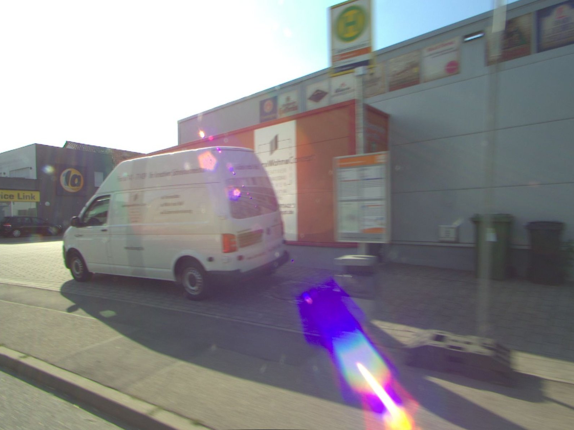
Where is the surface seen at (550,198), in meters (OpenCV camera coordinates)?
(4.41, -0.26, 6.20)

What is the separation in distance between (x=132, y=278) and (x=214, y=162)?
3476mm

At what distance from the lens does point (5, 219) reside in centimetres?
2351

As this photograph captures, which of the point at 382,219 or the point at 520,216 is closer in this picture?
the point at 382,219

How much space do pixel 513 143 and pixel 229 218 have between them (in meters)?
5.16

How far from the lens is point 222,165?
551cm

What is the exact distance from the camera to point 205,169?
5551mm

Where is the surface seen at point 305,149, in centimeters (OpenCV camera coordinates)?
(39, -134, 757)

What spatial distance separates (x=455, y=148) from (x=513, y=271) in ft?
7.91

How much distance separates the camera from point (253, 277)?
5.46 metres

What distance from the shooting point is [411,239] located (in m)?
7.64

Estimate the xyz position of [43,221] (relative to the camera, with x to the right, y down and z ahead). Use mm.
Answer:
(-18166, 449, 25202)

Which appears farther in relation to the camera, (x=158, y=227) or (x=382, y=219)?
(x=158, y=227)

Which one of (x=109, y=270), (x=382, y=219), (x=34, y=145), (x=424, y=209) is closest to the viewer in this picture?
(x=382, y=219)

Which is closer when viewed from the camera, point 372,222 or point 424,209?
point 372,222

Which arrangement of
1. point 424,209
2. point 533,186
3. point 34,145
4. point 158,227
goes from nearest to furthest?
point 158,227
point 533,186
point 424,209
point 34,145

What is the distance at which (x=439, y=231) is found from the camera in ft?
23.9

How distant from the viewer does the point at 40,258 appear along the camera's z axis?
34.0 feet

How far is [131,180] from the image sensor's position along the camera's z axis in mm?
6427

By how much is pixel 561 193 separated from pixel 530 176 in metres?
0.53

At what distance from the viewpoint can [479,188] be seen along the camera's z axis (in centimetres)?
684

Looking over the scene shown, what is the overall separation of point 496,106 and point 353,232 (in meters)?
1.56

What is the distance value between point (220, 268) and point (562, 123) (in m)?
5.99
